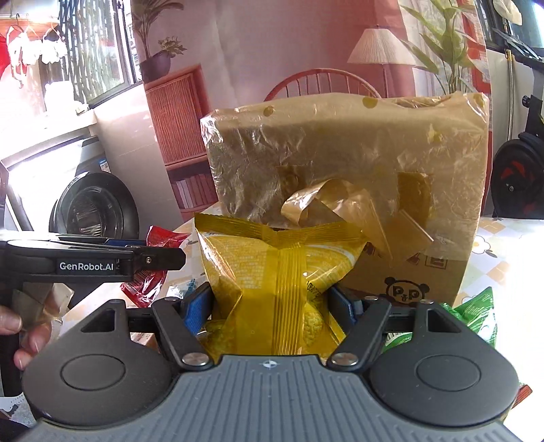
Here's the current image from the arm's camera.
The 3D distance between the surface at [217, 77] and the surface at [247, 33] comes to 16.2 cm.
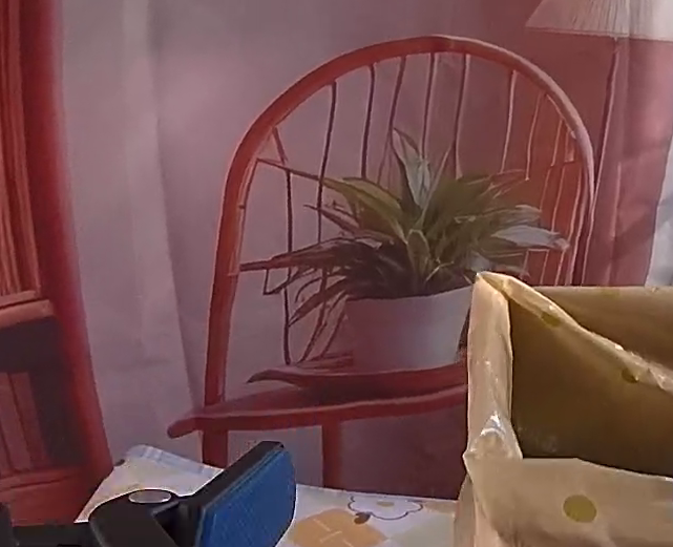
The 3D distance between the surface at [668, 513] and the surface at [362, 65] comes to 51.6 cm.
